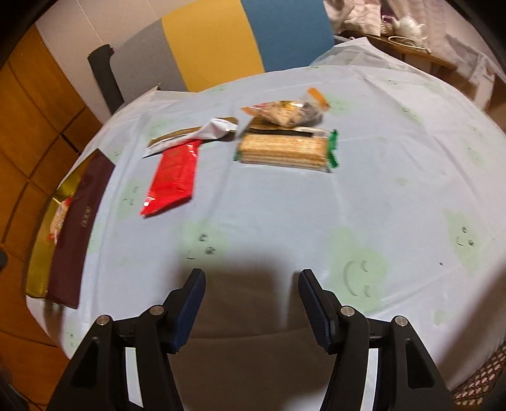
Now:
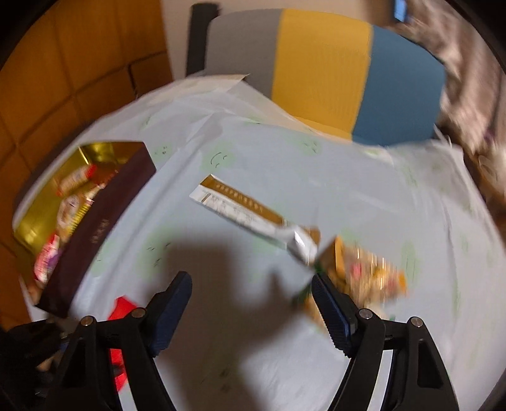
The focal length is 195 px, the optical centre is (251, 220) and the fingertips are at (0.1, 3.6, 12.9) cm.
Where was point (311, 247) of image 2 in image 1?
[229, 123]
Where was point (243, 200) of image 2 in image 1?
[176, 133]
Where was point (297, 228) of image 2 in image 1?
[212, 119]
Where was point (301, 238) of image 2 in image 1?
[217, 121]
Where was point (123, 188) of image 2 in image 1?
[96, 185]
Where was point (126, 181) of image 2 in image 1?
[98, 179]
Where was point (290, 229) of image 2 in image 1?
[207, 123]
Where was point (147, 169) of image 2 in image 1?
[109, 167]
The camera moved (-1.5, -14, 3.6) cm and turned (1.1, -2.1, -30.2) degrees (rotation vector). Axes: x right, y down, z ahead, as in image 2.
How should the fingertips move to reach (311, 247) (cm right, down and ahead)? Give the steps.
Match in image 1: (229, 123)
Lens distortion: too large to triangulate
Depth ≈ 18.7 cm
Right of the camera ≈ 6.0 cm
Down from the camera ≈ 2.7 cm
From the fingertips = (right, down, depth) - fingertips = (6.0, 2.7, 18.7) - (0.1, 3.6, 12.9) = (5.9, -0.9, 5.8) cm
Between the fingers? no
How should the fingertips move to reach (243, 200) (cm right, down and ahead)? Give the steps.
Match in image 1: (176, 133)
Lens distortion: too large to triangulate
Depth ≈ 22.7 cm
Right of the camera = (x - centre x) * depth / focal length = (243 - 251) * 22.7 / 195 = -0.9 cm
Down from the camera = (y - centre y) * depth / focal length = (200 - 220) * 22.7 / 195 = -2.3 cm
From the fingertips = (right, down, depth) - fingertips = (-0.9, -2.3, 22.7) - (0.1, 3.6, 12.9) = (-1.0, -5.9, 9.8) cm
Between the fingers? no
